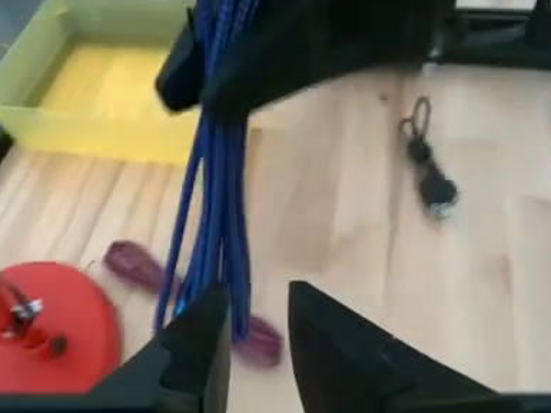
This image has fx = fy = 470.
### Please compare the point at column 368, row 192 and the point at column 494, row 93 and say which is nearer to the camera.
point at column 368, row 192

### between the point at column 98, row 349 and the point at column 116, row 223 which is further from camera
point at column 116, row 223

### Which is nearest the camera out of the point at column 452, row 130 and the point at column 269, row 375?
point at column 269, row 375

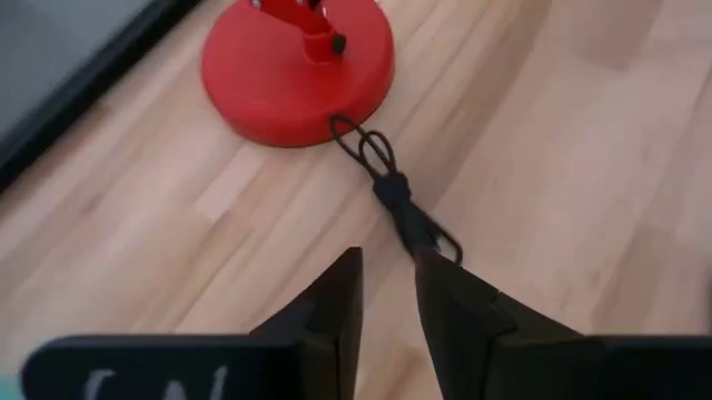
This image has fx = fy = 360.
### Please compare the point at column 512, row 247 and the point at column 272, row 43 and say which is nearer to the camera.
point at column 512, row 247

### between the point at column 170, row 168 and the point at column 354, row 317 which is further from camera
point at column 170, row 168

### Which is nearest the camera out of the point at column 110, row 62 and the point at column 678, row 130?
point at column 678, row 130

